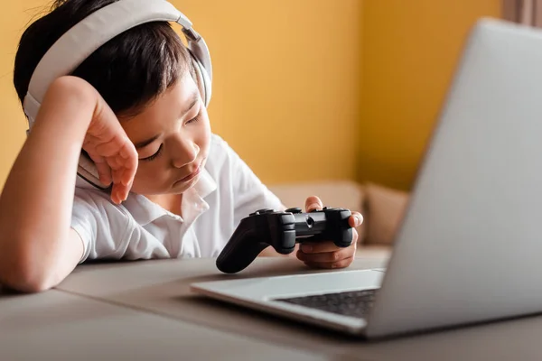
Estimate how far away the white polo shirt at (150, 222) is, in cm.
122.3
